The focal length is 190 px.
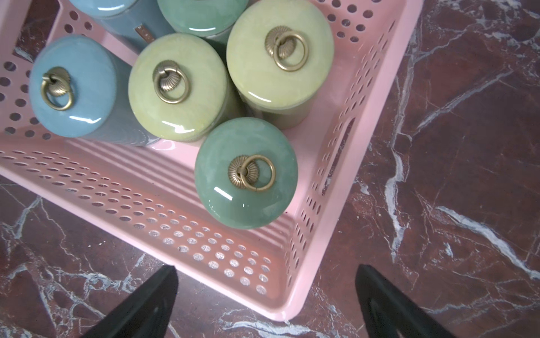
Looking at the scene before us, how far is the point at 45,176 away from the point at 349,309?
1.115 feet

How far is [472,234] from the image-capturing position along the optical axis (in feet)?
0.678

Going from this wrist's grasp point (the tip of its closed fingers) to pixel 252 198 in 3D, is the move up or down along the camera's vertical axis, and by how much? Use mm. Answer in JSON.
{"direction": "up", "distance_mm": 30}

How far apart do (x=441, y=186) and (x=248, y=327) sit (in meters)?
0.269

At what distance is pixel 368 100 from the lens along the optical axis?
0.459 feet

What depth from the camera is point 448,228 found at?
0.685ft

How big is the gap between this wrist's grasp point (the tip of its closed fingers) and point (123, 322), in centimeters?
5.8

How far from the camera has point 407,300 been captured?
6.9cm

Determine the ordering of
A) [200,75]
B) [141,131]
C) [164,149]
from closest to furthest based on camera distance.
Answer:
[200,75] < [141,131] < [164,149]

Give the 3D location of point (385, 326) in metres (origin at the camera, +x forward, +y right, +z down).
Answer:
(0.078, 0.050, 0.061)

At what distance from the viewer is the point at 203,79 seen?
140 millimetres

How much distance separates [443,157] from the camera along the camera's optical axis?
211 mm

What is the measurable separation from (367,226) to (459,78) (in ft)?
0.606

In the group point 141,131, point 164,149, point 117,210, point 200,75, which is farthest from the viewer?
point 164,149

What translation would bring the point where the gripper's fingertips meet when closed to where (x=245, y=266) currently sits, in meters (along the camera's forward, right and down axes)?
(0.082, -0.019, 0.037)

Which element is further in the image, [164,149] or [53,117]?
[164,149]

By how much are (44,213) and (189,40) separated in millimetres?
303

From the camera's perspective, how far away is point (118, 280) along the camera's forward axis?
0.243 meters

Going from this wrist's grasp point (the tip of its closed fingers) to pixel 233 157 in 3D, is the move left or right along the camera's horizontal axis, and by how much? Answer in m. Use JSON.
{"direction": "left", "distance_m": 0.023}

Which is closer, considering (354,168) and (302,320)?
(354,168)

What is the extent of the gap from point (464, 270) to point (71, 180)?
42.3 centimetres

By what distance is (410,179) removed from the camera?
214 mm

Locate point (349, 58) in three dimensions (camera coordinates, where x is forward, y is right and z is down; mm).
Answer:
(217, 96, -115)

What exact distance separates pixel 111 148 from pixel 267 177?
9.15 inches

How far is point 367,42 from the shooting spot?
0.191m

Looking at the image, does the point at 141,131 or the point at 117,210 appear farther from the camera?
the point at 141,131

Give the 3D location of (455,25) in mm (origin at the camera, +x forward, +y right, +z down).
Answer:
(212, 214, -148)
